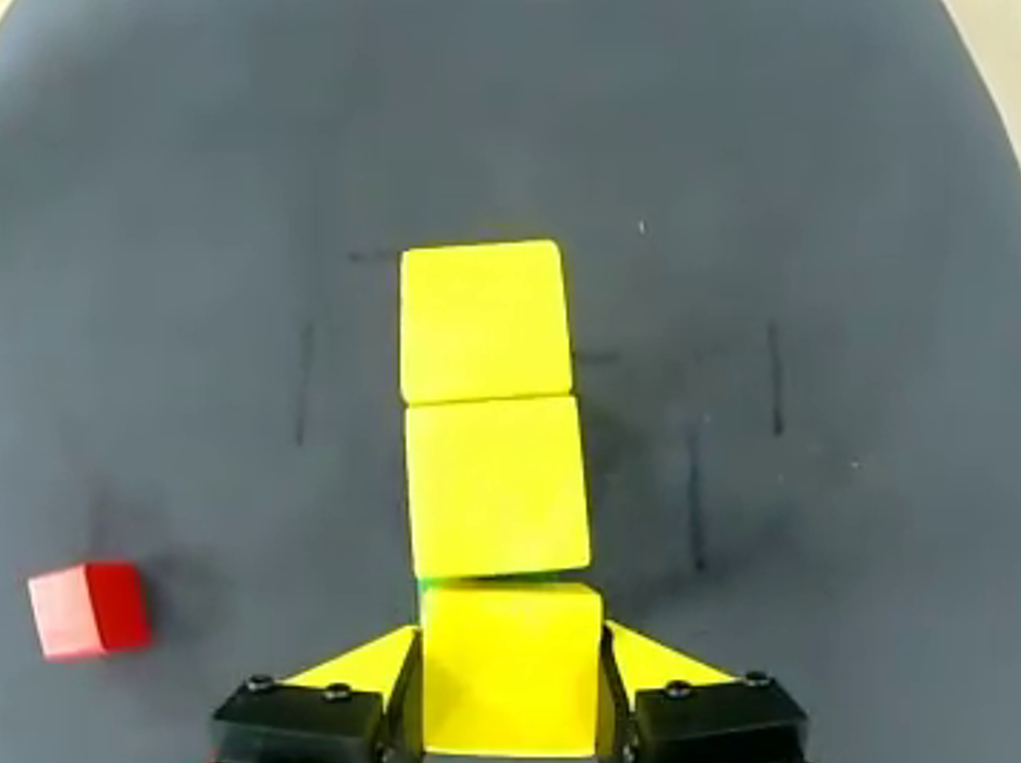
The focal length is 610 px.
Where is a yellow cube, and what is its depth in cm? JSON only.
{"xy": [484, 332], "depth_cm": 10.8}
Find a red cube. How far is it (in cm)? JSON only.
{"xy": [90, 604], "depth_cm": 14.6}
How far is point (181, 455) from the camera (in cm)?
18.7
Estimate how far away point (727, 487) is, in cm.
18.9
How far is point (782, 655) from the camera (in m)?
0.18
